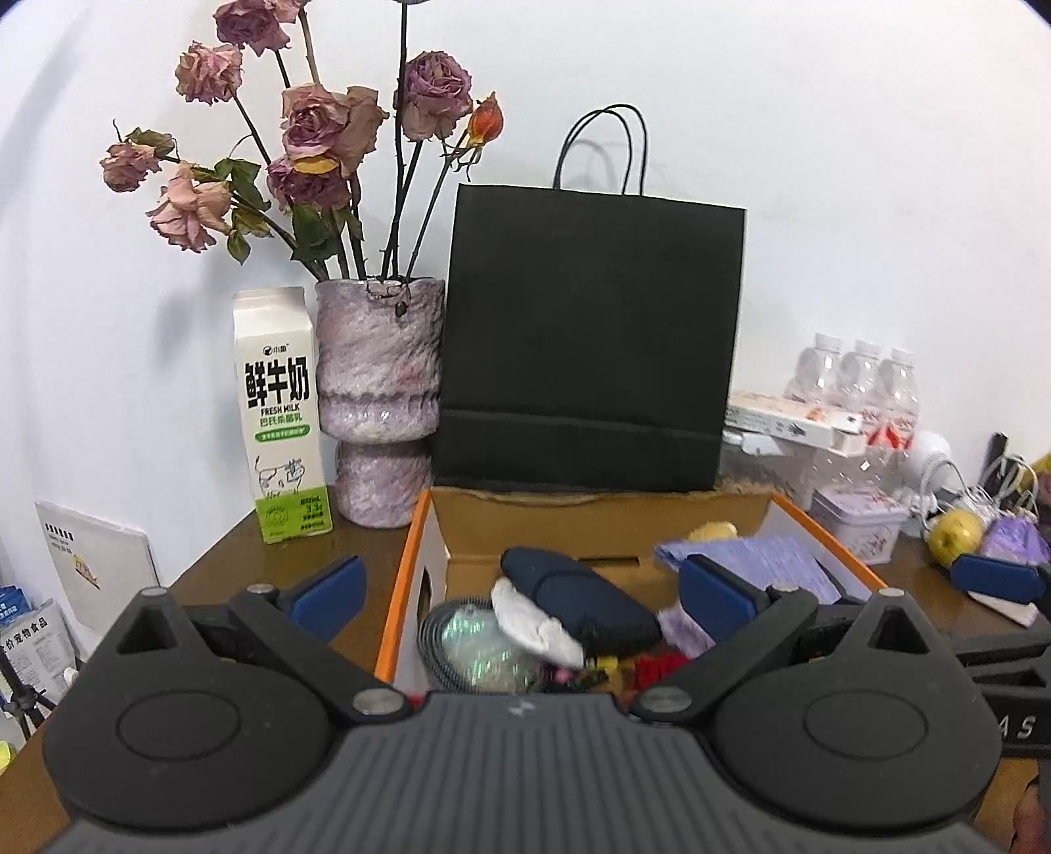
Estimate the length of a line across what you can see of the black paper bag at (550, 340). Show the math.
True size: about 24.9 cm
Edges: (444, 331), (732, 358)
Apparent size = sqrt((732 - 444)^2 + (358 - 331)^2) = 289 px
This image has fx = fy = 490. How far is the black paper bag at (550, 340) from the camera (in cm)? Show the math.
Distance = focal length * true size / apparent size = 490 * 24.9 / 289 = 42.2 cm
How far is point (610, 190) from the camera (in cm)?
46.5
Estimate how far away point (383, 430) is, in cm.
42.2
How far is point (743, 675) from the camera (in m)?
0.065
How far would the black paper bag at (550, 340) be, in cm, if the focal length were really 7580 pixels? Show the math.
Distance = focal length * true size / apparent size = 7580 * 24.9 / 289 = 653.1 cm
